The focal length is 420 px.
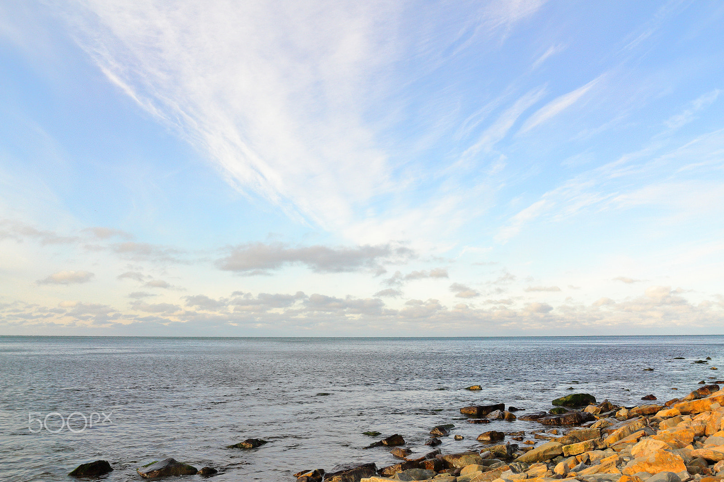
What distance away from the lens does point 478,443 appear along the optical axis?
2106cm

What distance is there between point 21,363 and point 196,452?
74.6m

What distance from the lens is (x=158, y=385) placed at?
43281 mm

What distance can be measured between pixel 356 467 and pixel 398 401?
17111mm

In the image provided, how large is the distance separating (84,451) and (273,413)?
11.2 metres

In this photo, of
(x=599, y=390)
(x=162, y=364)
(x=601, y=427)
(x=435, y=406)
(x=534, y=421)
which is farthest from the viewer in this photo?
(x=162, y=364)

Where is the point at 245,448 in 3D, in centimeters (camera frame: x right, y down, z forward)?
(-559, 998, 2031)

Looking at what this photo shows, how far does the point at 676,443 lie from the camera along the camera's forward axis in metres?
13.5

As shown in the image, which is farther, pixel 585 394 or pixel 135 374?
pixel 135 374

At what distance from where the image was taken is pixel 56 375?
5266cm

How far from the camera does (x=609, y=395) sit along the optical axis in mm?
36125

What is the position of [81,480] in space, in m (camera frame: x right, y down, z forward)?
(-10.81, 9.24, 16.25)

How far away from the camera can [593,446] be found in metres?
16.6

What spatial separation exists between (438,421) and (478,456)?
30.3ft

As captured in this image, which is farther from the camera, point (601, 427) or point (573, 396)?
point (573, 396)

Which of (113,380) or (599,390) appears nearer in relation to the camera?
(599,390)

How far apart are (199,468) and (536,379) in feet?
137

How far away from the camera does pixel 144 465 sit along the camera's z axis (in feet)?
59.3

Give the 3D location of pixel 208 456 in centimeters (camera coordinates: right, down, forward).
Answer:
(-695, 979, 1916)

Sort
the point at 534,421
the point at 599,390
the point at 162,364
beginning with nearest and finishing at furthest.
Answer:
the point at 534,421, the point at 599,390, the point at 162,364

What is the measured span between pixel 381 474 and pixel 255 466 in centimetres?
547

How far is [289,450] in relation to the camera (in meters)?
20.1

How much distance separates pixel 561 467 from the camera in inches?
522
